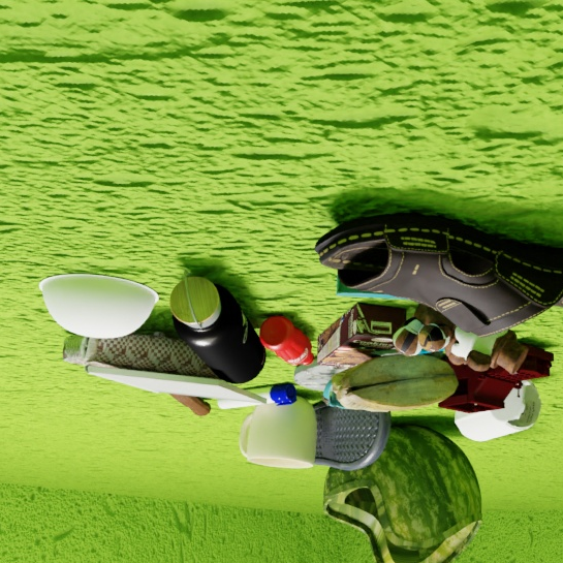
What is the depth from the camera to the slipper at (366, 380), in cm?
113.0
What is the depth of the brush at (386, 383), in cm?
100.1
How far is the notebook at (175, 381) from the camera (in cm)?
105.8
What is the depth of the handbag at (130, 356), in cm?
105.6
